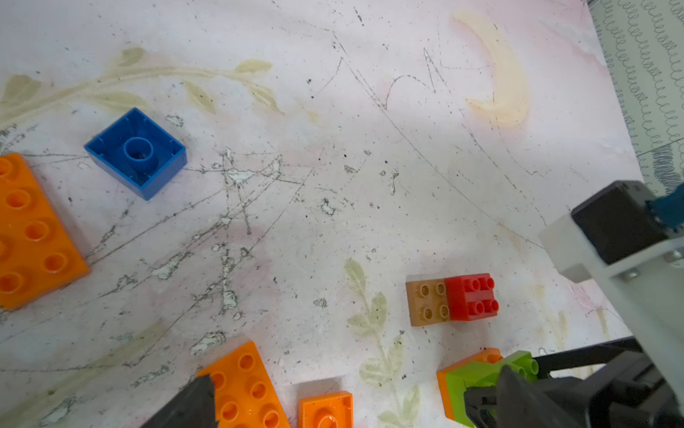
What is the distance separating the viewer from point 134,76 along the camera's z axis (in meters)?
0.19

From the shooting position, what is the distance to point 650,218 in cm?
12.2

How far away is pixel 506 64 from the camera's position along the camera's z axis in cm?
38.0

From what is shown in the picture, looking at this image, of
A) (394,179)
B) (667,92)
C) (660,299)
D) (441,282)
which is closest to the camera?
(660,299)

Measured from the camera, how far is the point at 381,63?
286mm

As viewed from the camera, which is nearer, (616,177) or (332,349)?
(332,349)

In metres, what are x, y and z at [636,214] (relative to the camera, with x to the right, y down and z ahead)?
(0.131, 0.000, 0.124)

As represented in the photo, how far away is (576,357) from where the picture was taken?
182 millimetres

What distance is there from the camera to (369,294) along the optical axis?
21.7 centimetres

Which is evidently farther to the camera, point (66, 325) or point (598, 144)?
point (598, 144)

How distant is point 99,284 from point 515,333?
0.32 m

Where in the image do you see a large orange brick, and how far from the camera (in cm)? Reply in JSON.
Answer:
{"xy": [9, 229], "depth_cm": 14.2}

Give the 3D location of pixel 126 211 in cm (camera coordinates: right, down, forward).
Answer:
(-11.9, -0.1, 17.2)

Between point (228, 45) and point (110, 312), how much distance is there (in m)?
0.18

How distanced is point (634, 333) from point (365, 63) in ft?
0.85

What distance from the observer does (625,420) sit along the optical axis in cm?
10.3

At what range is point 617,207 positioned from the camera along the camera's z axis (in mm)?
130

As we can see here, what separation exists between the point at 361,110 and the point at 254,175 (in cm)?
11.1

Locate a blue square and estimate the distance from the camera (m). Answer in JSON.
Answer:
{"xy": [136, 153], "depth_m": 0.170}
